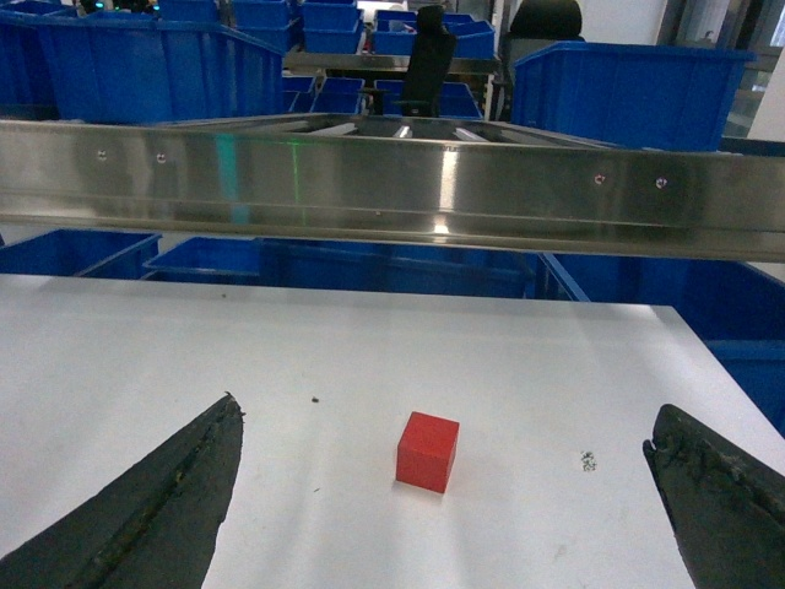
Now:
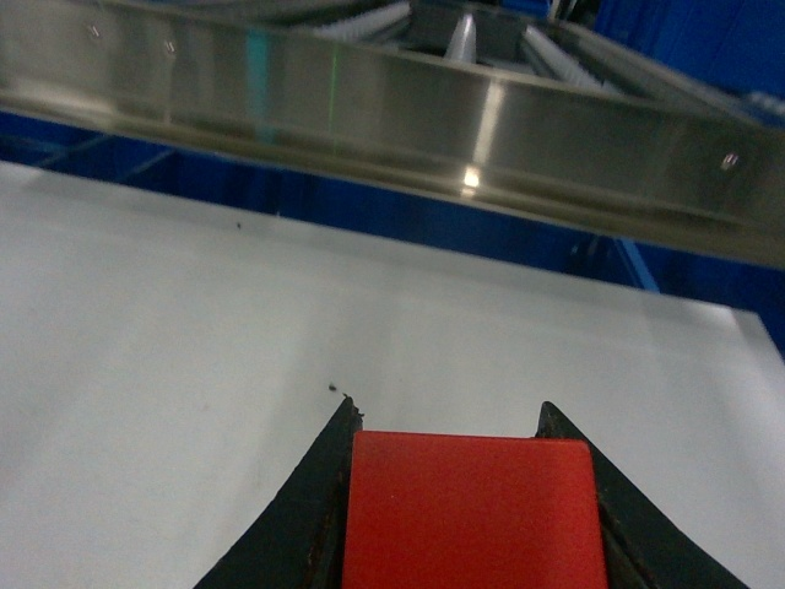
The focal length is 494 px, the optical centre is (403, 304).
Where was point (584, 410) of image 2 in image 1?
[532, 390]
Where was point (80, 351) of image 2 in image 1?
[96, 400]
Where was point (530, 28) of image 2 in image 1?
[459, 129]
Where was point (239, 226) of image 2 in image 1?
[224, 296]
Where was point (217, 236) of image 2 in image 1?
[206, 305]
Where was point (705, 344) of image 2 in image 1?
[631, 332]
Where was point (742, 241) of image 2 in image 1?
[631, 239]
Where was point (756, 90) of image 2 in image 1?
[644, 146]
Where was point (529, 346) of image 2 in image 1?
[480, 351]
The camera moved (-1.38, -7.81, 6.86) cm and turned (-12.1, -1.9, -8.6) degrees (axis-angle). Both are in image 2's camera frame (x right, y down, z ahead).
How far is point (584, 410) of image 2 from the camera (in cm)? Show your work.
Same point in image 1: (532, 390)
Lens distortion: small
Without the rotation = (532, 390) rotated by (12.1, 1.9, 8.6) degrees = (541, 305)
Disparity in y = 305 − 410 = -105 px
Pixels from centre = 305 − 304 = 1 px
Depth = (focal length × move down − pixels from centre × move ahead) ÷ disparity = (494 × (-7.81) − 1 × 6.86) ÷ (-105) = (-3858.14 − 6.86) ÷ (-105) = -3865 ÷ (-105) = 36.8 cm
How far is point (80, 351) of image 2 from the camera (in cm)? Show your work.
Same point in image 1: (96, 400)
Lens distortion: small
Without the rotation = (96, 400) rotated by (12.1, 1.9, 8.6) degrees = (118, 250)
Disparity in y = 250 − 351 = -101 px
Pixels from centre = 250 − 304 = -54 px
Depth = (focal length × move down − pixels from centre × move ahead) ÷ disparity = (494 × (-7.81) − (-54) × 6.86) ÷ (-101) = (-3858.14 − (-370.44)) ÷ (-101) = -3487.7 ÷ (-101) = 34.5 cm
